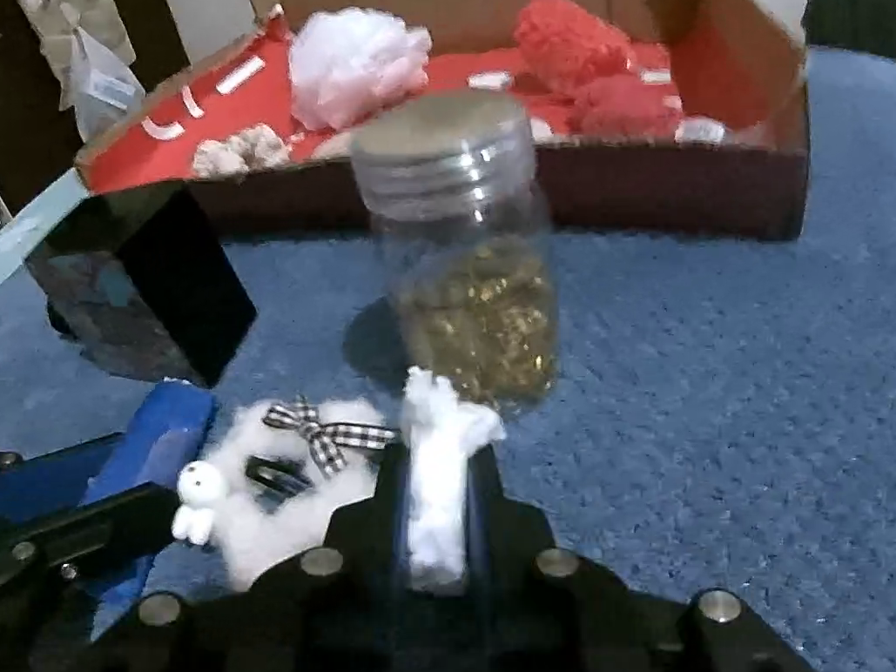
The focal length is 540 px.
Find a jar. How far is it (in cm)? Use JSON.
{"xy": [445, 167], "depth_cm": 9.9}
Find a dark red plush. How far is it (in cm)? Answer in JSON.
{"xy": [566, 45], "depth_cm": 25.8}
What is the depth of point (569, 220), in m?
0.19
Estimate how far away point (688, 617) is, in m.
0.07
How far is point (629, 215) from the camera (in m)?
0.18
